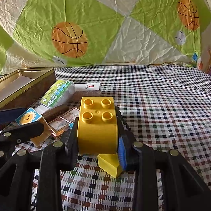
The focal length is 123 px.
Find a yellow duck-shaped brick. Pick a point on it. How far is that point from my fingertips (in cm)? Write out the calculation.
Where the fingertips would meet: pixel (97, 123), depth ≈ 12.9 cm
Yellow duck-shaped brick: pixel (97, 127), depth ≈ 9.0 cm
Forward = object depth - fingertip depth = 9.0 - 12.9 = -3.9 cm
Right of the fingertips ≈ -0.1 cm
Down from the fingertips ≈ -0.7 cm
Total distance = √(forward² + right² + down²) = √((-3.9)² + (-0.1)² + (-0.7)²) = 4.0 cm
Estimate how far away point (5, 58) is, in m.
0.517
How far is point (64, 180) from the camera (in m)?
0.112
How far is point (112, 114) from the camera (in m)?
0.099
